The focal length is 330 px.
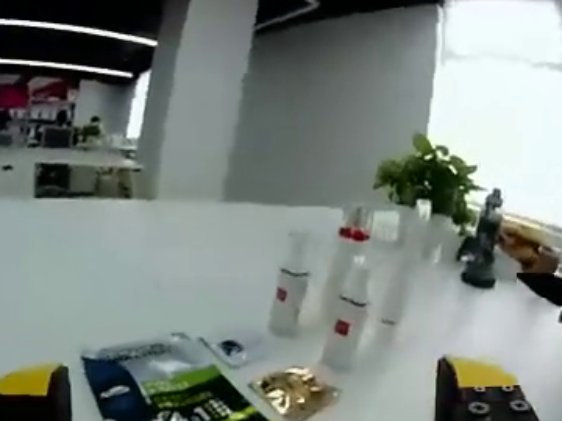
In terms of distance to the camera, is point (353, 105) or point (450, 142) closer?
point (450, 142)

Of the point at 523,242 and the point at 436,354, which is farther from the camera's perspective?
the point at 523,242

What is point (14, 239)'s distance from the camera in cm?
46.9

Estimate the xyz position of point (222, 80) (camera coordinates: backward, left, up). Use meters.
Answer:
(-2.774, 0.503, 1.171)

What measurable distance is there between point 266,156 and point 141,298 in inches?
128.24

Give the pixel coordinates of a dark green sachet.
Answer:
(170,401)

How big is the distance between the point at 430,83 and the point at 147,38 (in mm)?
3430

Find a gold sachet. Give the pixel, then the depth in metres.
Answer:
(295,392), 0.283 metres

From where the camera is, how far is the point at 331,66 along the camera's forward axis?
2951mm

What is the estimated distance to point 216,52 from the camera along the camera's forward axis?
266.7cm

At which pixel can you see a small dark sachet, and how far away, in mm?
(233, 350), 338 mm

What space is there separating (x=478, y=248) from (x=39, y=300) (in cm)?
98.7

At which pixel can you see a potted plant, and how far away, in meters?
(428, 176), 0.954 meters

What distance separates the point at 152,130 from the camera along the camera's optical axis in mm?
2721

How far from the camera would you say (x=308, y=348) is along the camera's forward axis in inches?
14.63

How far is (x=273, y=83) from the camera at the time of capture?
3.517 m

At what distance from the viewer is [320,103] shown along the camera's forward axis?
10.010 ft

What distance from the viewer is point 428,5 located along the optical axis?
2.180m

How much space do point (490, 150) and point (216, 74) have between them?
231.2 cm

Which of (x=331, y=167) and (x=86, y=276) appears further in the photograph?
(x=331, y=167)

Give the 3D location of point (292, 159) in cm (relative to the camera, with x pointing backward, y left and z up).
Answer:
(-330.6, -12.1, 50.8)
